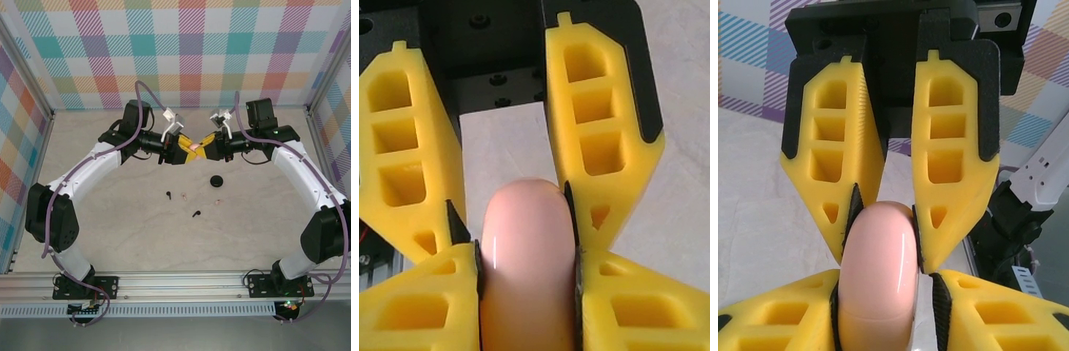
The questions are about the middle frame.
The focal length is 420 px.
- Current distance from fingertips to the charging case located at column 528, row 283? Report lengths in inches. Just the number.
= 0.6
